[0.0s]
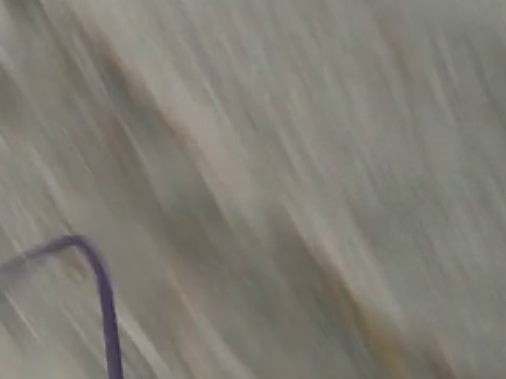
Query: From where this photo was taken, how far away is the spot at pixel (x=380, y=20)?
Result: about 16.8 cm
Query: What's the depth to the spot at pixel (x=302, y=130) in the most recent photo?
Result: about 15.2 cm
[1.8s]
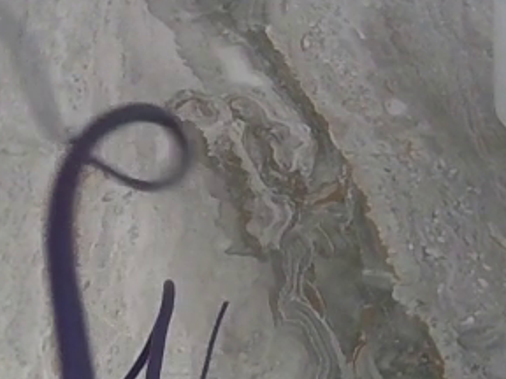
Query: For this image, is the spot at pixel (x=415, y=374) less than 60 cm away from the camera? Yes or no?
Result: yes
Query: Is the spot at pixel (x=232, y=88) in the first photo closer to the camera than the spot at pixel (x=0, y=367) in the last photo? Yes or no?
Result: yes
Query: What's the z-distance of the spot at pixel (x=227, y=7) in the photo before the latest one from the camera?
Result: about 17.3 cm
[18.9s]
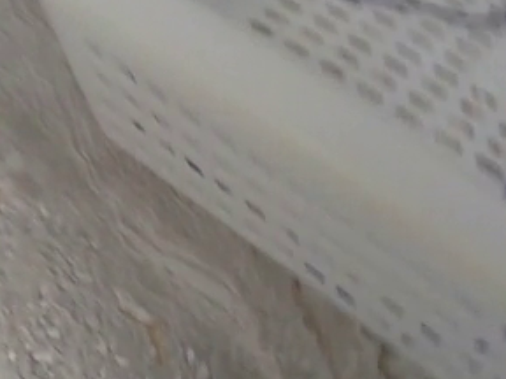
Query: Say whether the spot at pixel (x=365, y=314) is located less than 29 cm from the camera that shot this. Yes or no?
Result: yes
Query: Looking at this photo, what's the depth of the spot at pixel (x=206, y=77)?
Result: about 11.3 cm
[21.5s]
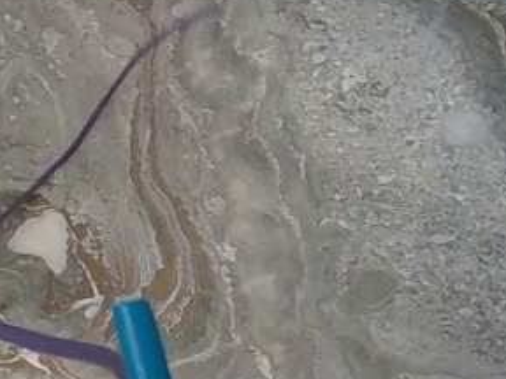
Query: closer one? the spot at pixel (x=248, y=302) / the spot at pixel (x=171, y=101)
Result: the spot at pixel (x=248, y=302)
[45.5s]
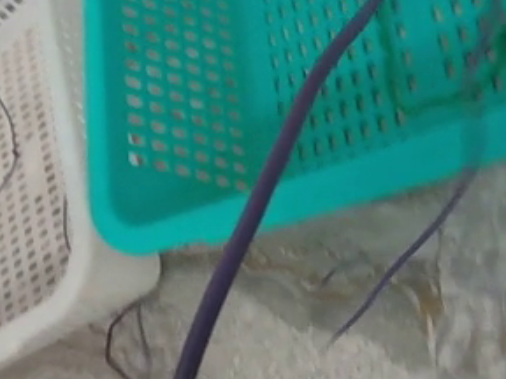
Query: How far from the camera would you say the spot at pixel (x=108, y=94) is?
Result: about 32.7 cm
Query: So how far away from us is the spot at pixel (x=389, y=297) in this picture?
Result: about 33.3 cm
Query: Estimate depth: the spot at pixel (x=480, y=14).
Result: about 34.3 cm
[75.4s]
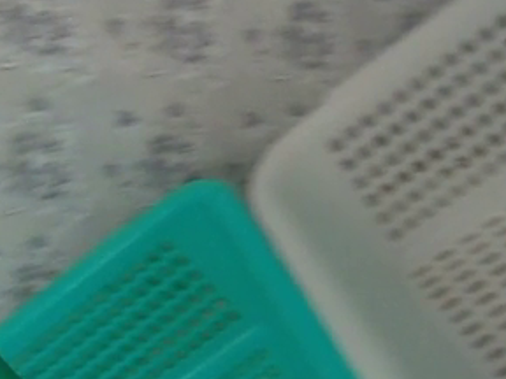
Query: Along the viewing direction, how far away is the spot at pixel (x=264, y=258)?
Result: about 33.5 cm
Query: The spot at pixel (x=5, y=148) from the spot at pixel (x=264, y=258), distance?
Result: about 15.6 cm
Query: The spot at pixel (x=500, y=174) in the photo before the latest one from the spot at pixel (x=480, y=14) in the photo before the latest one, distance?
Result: about 7.8 cm
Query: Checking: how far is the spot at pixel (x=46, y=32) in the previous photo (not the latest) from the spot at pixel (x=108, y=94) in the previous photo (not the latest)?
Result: about 6.6 cm
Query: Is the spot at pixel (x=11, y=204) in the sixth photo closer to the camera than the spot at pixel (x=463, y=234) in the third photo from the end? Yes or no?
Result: no
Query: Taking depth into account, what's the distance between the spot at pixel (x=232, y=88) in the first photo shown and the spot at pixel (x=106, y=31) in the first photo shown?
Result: about 3.9 cm
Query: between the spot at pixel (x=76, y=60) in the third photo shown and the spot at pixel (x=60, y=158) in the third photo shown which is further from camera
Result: the spot at pixel (x=60, y=158) in the third photo shown
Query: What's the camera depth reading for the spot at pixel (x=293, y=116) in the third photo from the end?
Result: about 21.3 cm
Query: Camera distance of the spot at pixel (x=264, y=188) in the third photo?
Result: about 16.7 cm
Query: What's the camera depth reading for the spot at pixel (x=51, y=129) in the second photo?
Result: about 34.1 cm
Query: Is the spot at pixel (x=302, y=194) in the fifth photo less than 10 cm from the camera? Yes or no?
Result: no
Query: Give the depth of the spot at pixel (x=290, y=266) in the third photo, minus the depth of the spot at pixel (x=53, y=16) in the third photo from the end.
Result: -3.7 cm
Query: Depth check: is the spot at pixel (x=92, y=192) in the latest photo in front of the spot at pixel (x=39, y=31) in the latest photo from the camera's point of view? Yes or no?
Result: no
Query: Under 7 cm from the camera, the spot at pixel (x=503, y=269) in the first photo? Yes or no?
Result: no
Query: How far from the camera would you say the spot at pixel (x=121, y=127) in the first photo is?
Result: about 15.6 cm
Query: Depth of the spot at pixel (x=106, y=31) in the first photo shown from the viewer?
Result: about 17.3 cm
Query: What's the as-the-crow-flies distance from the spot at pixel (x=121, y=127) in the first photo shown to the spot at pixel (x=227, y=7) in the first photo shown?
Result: about 4.2 cm
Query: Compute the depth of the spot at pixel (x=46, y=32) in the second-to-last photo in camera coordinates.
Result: about 36.1 cm
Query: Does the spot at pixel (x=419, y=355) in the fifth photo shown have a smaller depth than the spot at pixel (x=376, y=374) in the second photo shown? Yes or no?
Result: no
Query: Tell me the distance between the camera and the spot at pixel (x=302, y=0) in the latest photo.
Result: about 42.6 cm
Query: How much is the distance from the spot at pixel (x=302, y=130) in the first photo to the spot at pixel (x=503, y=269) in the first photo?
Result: about 4.8 cm
